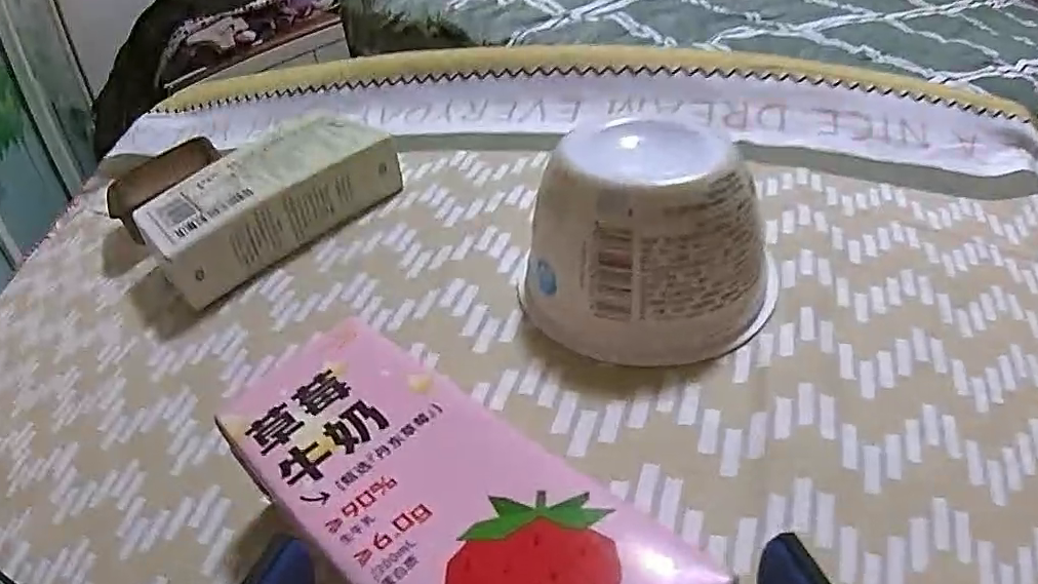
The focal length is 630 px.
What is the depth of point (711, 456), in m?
0.17
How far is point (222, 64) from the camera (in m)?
1.60
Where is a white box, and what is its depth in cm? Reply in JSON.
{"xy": [275, 207], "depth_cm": 24.9}
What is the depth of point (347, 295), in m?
0.24
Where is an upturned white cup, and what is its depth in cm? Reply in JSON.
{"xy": [649, 248], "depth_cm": 17.7}
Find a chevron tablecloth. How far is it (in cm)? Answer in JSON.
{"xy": [901, 423], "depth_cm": 16.7}
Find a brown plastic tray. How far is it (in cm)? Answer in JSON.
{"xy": [162, 171], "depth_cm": 31.6}
